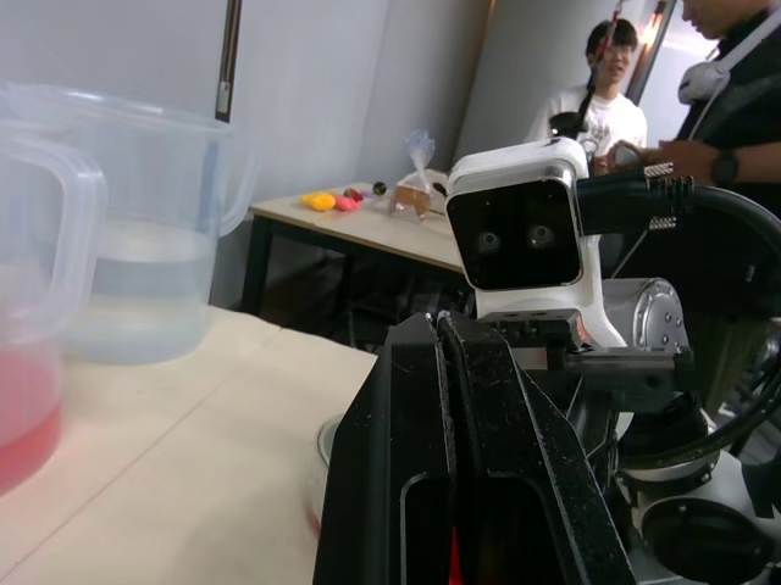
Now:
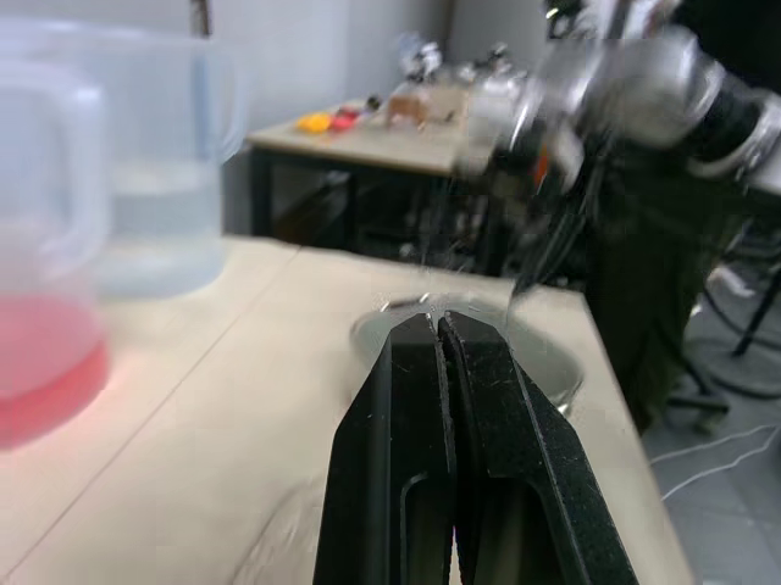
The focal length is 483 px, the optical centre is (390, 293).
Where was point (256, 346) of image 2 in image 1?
[222, 429]
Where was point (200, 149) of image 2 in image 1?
[201, 223]
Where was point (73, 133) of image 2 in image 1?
[71, 206]
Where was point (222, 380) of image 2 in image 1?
[179, 465]
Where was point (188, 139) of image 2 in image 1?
[189, 212]
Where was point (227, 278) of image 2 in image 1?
[206, 350]
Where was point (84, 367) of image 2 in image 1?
[33, 436]
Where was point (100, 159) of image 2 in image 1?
[93, 232]
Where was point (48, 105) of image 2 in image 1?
[51, 177]
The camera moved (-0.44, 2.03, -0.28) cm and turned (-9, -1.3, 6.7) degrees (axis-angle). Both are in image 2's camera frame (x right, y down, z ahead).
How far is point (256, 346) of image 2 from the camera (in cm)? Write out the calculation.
In image 1: (222, 429)
Lens distortion: small
Without the rotation = (222, 429) rotated by (9, 1.3, -6.7) degrees = (252, 367)
Disparity in y = 367 − 346 = 21 px
Pixels from centre = 367 − 293 = 74 px
Depth = (focal length × move down − pixels from centre × move ahead) ÷ disparity = (483 × 2.03 − 74 × (-0.28)) ÷ 21 = (980.49 − (-20.72)) ÷ 21 = 1001.21 ÷ 21 = 47.7 cm
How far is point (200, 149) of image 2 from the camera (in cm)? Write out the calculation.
In image 1: (201, 223)
Lens distortion: small
Without the rotation = (201, 223) rotated by (9, 1.3, -6.7) degrees = (196, 167)
Disparity in y = 167 − 149 = 18 px
Pixels from centre = 167 − 293 = -126 px
Depth = (focal length × move down − pixels from centre × move ahead) ÷ disparity = (483 × 2.03 − (-126) × (-0.28)) ÷ 18 = (980.49 − 35.28) ÷ 18 = 945.21 ÷ 18 = 52.5 cm
